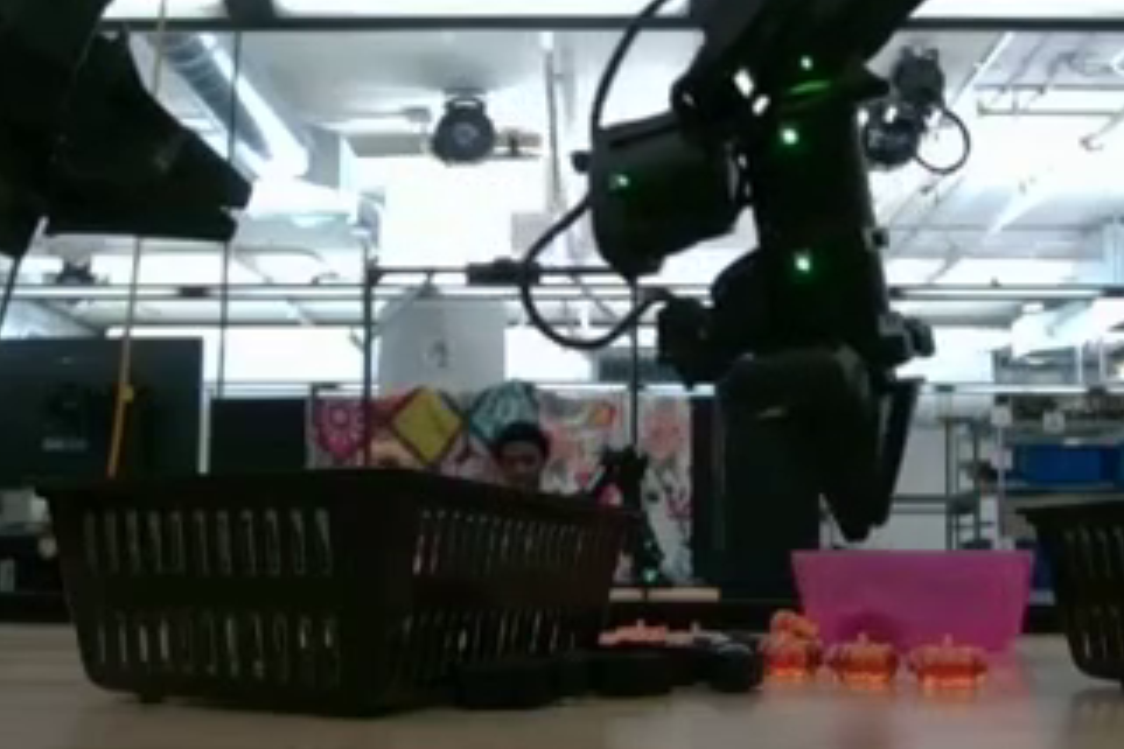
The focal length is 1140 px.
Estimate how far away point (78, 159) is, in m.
0.428
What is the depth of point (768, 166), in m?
0.531
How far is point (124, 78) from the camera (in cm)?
44.5
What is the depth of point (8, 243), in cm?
51.4
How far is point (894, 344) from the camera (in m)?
0.629
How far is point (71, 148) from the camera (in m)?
0.420
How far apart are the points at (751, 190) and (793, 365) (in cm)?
11.5
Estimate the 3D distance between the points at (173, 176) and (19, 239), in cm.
10.0
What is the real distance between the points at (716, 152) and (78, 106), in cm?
28.1
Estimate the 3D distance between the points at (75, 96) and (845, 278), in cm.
33.0
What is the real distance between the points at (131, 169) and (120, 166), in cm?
0.4
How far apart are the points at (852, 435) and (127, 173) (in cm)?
32.8
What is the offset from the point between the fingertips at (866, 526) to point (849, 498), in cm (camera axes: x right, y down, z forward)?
-1.4, -1.5, -2.5
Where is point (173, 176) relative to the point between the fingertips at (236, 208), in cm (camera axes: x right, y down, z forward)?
-1.3, -0.4, -4.0
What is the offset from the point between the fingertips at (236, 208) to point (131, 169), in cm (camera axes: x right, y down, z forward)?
-2.5, -0.3, -5.4
